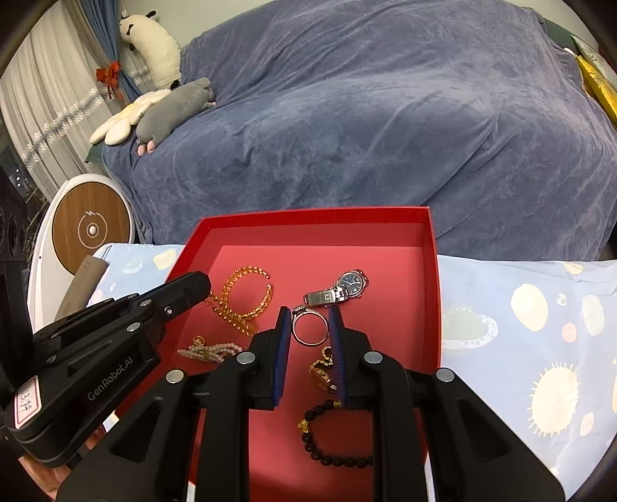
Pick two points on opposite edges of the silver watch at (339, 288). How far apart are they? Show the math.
Physical span ~ 5.6 cm
Endpoints: (304, 300), (368, 279)
Span in pixels = sqrt((368 - 304)**2 + (300 - 279)**2) = 67 px
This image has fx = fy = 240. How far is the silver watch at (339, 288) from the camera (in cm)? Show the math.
Distance = focal length * physical span / span in pixels = 240 * 5.6 / 67 = 20.1 cm
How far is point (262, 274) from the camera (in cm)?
23.9
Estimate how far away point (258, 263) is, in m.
0.250
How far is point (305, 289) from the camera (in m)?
0.216
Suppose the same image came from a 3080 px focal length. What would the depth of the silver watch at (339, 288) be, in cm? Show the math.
Distance = focal length * physical span / span in pixels = 3080 * 5.6 / 67 = 257.4 cm
